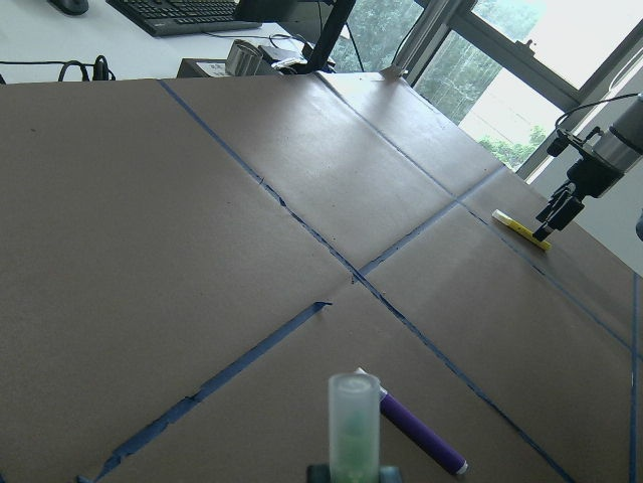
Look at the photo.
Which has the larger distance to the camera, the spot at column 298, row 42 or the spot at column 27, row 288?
the spot at column 298, row 42
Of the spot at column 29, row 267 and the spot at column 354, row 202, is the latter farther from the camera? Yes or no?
yes
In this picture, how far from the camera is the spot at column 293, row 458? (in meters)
~0.368 m
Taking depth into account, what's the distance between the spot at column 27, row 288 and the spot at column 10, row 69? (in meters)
~0.495 m
